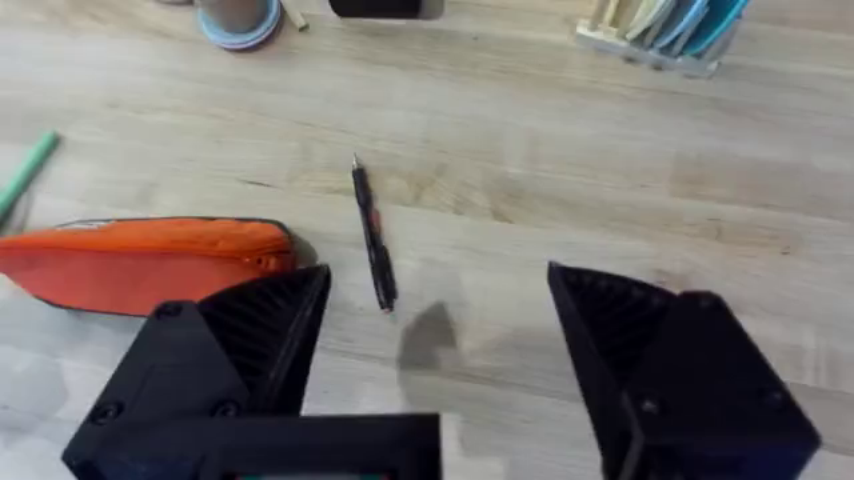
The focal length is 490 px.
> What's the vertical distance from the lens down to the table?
0.410 metres
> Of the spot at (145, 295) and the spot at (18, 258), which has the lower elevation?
the spot at (145, 295)
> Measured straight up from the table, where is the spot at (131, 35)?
0.000 metres
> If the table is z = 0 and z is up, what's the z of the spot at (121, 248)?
0.085 metres
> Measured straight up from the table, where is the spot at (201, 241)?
0.080 metres
